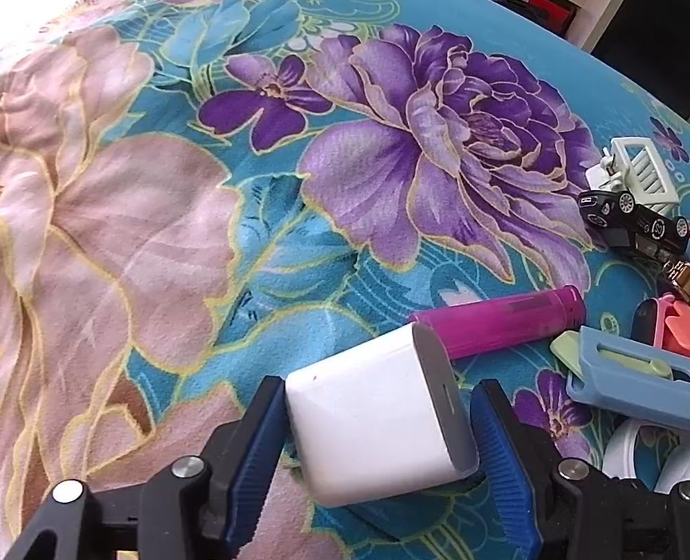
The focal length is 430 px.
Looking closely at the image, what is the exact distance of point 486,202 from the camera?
19.6cm

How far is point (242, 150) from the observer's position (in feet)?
0.610

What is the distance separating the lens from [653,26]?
78.2 centimetres

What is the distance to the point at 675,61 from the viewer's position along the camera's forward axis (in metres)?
0.813

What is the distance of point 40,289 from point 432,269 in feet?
0.530

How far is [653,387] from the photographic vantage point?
0.124 meters

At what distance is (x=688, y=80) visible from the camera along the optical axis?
0.825 meters

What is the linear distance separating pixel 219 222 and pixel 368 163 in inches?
2.94

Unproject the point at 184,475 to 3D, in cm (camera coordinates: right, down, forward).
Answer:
(-3.3, 3.9, 7.5)

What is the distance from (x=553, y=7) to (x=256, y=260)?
4.679 ft

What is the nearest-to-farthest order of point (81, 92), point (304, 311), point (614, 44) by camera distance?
point (304, 311), point (81, 92), point (614, 44)

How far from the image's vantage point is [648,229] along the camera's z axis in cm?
17.8

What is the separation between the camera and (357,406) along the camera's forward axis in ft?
0.348

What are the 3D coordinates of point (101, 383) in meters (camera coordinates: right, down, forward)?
(-0.086, 0.036, 0.129)

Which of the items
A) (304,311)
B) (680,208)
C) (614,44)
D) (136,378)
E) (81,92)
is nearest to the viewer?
(136,378)

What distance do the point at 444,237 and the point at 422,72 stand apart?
0.127 metres

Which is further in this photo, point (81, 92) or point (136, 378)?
point (81, 92)

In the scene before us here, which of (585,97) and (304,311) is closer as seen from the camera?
(304,311)

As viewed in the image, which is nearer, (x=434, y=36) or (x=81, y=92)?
(x=81, y=92)

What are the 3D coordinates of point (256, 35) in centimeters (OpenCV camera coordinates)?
(-5.8, -15.3, 23.1)

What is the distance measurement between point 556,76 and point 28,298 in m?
0.362

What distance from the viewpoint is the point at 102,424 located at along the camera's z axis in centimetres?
12.3

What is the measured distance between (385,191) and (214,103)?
3.87 inches
